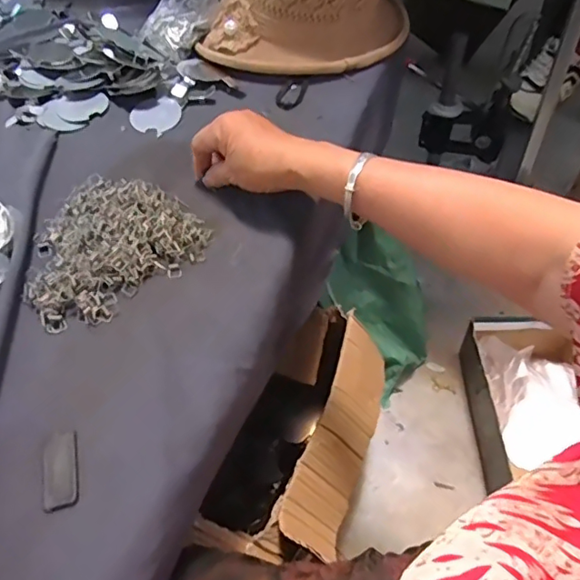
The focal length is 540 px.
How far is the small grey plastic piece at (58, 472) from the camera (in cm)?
35.3
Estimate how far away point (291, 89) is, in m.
0.602
